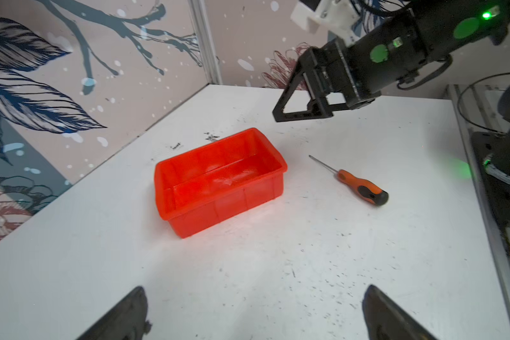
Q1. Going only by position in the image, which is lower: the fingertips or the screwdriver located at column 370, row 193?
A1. The fingertips.

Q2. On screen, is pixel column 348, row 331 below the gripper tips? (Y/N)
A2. Y.

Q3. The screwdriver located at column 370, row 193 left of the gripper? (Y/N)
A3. N.

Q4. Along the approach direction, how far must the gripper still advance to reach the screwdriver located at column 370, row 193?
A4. 0.206 m.

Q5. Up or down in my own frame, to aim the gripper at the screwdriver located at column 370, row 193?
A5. Down.

